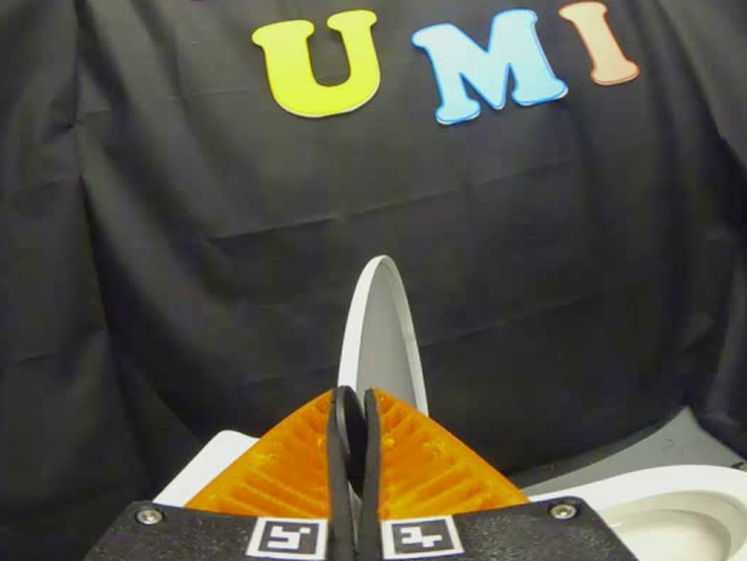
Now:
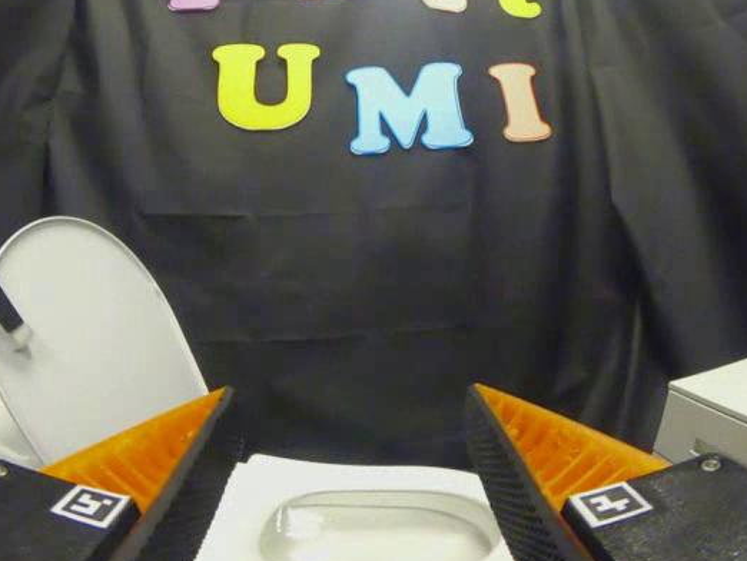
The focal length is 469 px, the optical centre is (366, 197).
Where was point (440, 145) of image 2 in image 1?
[533, 100]
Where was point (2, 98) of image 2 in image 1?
[17, 132]
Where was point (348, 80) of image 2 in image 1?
[415, 44]
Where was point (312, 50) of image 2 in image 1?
[367, 16]
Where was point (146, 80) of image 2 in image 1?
[184, 79]
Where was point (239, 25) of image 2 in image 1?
[275, 1]
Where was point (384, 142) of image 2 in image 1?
[472, 106]
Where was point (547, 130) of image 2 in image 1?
[634, 69]
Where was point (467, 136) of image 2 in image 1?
[560, 86]
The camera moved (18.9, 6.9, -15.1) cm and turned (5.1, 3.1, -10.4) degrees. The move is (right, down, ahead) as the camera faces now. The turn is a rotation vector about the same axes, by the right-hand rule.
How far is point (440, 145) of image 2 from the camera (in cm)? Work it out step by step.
Same point in image 1: (533, 100)
Lens distortion: too large to triangulate
Depth ≈ 133.5 cm
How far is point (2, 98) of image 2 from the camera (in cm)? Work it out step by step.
Same point in image 1: (17, 132)
Lens distortion: too large to triangulate
Depth ≈ 90.8 cm
